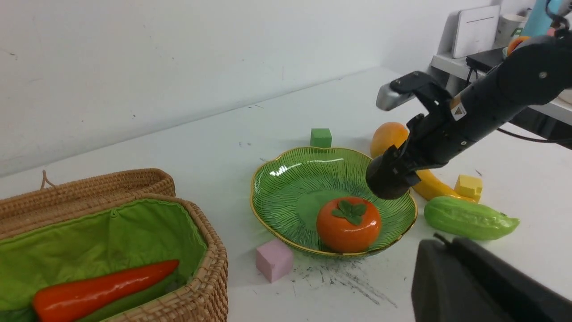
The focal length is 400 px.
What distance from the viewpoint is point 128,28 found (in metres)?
0.680

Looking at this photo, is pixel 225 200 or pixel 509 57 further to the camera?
pixel 225 200

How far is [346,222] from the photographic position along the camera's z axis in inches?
20.41

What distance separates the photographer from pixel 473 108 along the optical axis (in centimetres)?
44.2

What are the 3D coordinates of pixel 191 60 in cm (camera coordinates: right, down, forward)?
(-18.7, -20.2, 77.5)

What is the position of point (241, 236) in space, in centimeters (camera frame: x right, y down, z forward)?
(-6.7, 10.0, 57.4)

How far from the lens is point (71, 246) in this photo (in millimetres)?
437

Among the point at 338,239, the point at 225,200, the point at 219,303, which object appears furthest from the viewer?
the point at 225,200

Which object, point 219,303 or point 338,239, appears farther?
point 338,239

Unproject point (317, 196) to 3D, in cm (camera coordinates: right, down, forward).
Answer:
(4.5, 4.9, 64.7)

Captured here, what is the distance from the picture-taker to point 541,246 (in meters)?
0.573

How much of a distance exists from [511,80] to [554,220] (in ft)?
1.075

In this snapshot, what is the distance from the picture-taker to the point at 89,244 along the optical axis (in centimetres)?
44.7

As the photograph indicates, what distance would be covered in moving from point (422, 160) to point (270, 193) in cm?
24.0

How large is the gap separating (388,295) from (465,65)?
3.014 feet

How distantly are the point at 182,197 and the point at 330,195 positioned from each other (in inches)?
9.31

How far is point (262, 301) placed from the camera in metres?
0.487

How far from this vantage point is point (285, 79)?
94.1 cm

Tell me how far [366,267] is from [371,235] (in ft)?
0.155

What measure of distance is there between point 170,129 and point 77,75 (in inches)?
7.59

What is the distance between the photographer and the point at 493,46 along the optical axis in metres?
1.309

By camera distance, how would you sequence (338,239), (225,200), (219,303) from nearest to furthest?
(219,303) < (338,239) < (225,200)

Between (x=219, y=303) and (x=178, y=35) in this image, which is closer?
(x=219, y=303)
